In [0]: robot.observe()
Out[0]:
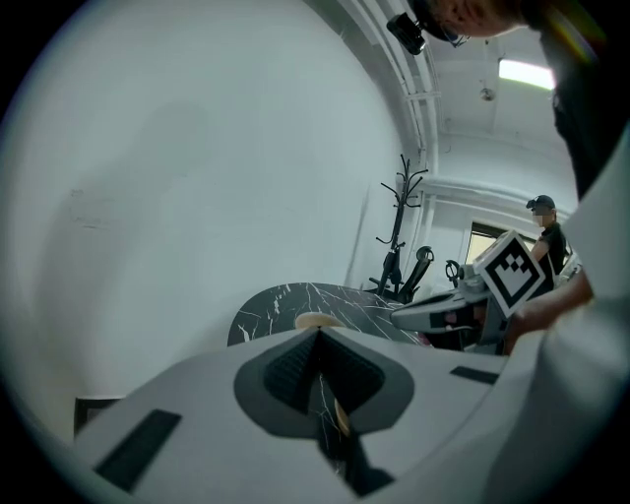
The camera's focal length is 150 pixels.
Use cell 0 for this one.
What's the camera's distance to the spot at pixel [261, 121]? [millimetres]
503 mm
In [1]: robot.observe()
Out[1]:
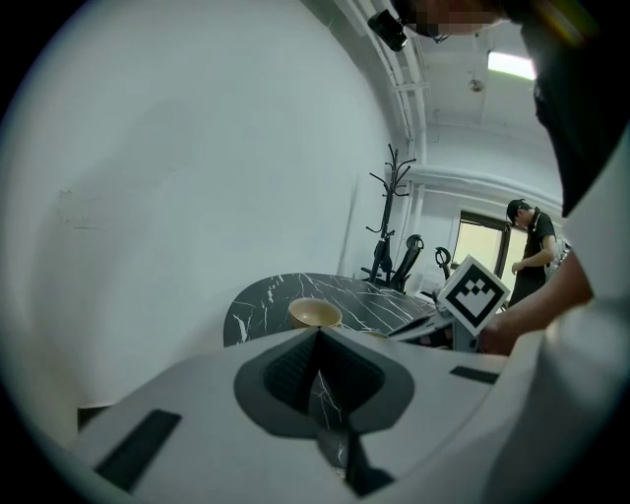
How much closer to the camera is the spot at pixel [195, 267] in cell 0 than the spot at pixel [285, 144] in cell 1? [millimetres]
183 mm
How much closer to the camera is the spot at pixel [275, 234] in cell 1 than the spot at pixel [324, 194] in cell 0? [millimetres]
132 mm
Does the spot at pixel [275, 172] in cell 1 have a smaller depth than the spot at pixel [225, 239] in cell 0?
no
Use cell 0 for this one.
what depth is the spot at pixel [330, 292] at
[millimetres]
665 mm
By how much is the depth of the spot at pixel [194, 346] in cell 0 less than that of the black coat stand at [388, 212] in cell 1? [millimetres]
589 mm
